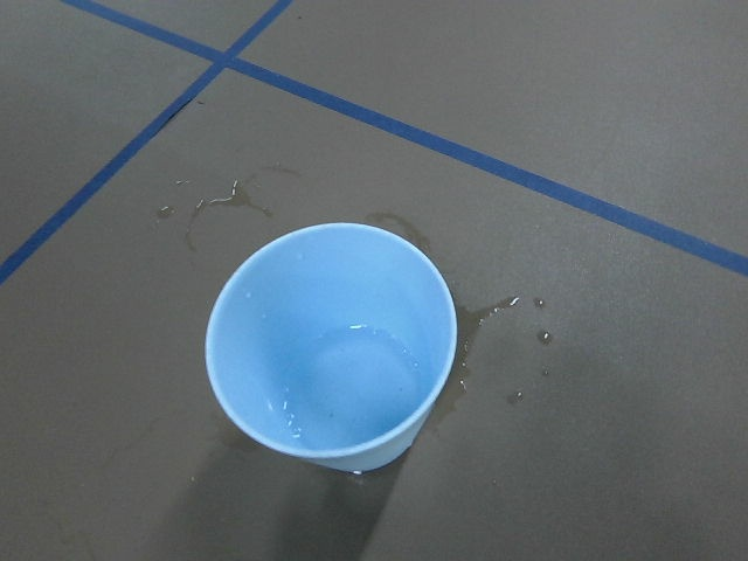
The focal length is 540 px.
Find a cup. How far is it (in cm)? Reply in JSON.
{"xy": [331, 339], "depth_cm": 23.9}
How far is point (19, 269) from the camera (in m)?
0.29
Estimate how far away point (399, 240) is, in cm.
17.7
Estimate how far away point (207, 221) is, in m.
0.29
